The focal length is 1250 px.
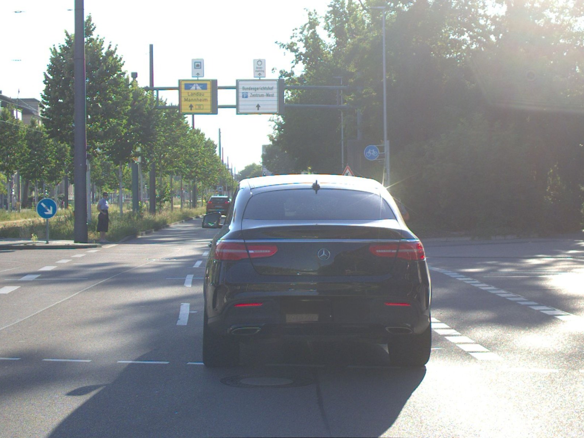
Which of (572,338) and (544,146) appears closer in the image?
(572,338)

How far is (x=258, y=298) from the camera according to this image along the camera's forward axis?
32.4 ft

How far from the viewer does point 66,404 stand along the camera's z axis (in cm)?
936

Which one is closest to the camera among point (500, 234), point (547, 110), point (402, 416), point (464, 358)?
point (402, 416)

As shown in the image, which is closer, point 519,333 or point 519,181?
point 519,333

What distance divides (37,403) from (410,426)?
2.81m

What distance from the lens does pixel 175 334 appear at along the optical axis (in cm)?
1394

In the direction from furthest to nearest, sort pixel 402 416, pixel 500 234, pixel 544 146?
pixel 544 146 → pixel 500 234 → pixel 402 416

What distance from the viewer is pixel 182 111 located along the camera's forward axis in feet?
248

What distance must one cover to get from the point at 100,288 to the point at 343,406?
1136 centimetres

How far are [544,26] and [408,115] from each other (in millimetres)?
9737

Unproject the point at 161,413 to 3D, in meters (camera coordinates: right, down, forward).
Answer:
(-0.95, 1.40, 9.08)

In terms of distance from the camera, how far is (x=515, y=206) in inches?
1744

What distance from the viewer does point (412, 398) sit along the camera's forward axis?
9663 millimetres

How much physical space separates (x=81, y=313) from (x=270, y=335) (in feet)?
22.8

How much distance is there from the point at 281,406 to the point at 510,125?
3696cm

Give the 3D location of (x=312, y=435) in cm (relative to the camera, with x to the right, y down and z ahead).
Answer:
(13, 141, 817)

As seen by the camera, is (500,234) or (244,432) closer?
(244,432)

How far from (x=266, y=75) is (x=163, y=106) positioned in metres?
5.25

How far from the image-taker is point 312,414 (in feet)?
29.4

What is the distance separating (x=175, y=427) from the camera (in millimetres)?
8466

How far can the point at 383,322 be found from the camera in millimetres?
9882

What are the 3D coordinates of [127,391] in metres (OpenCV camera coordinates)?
(-1.32, 1.37, 10.05)
